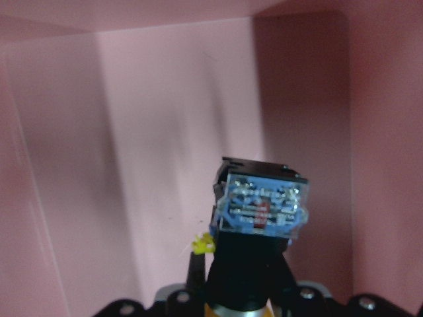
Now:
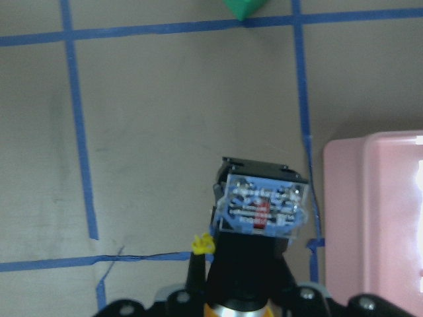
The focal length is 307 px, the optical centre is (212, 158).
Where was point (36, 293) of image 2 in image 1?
out of view
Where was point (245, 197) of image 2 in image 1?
moved
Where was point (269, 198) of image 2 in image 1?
moved
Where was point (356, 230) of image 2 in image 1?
out of view
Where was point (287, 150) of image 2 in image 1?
out of view
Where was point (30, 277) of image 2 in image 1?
out of view
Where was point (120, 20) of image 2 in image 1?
out of view
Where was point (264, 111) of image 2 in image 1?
out of view
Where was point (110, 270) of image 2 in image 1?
out of view
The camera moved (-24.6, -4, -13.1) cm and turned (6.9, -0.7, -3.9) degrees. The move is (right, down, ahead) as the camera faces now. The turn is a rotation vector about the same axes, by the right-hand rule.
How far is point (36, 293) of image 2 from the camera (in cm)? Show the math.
Same point in image 1: out of view, so can't triangulate
Estimated depth ≈ 33.8 cm
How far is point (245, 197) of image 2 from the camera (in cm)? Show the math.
Same point in image 1: it moved, so can't triangulate
Estimated depth ≈ 12.6 cm
